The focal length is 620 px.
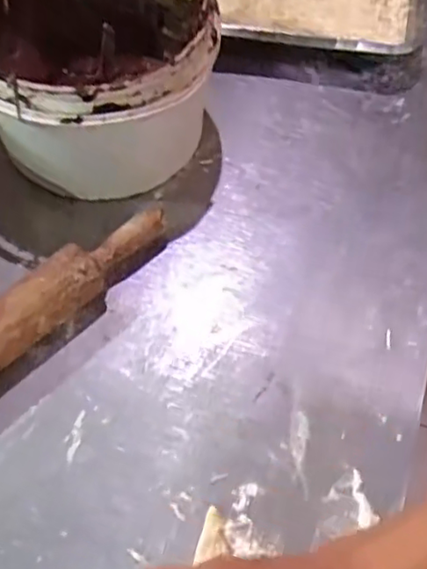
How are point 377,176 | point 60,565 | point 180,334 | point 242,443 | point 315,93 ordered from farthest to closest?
1. point 315,93
2. point 377,176
3. point 180,334
4. point 242,443
5. point 60,565

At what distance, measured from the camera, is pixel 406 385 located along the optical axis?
545 millimetres

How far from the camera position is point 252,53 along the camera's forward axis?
770 millimetres

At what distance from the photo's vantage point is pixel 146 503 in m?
0.49

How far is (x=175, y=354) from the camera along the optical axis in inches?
22.12

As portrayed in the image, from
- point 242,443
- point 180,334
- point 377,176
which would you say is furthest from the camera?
point 377,176

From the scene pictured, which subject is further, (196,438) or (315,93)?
(315,93)

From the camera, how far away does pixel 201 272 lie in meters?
0.61

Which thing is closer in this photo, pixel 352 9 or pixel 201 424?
pixel 201 424

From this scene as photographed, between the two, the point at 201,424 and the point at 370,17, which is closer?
the point at 201,424

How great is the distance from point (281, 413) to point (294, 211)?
0.23 m

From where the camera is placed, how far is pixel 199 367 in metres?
0.56

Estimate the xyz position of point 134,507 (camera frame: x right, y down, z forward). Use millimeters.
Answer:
(-64, 181, 483)

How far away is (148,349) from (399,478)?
246 mm

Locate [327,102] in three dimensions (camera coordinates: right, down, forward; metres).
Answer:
(0.130, -0.204, 0.751)

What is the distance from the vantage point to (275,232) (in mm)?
649

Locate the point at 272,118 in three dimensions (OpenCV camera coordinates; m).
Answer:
(0.066, -0.182, 0.731)

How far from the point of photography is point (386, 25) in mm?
783

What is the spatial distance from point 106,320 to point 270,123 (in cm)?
30.3

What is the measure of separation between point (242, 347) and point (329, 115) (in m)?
0.32

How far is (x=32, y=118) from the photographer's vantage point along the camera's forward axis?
54.7 cm

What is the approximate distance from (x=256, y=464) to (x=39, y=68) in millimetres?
480

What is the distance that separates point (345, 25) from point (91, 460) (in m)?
0.58
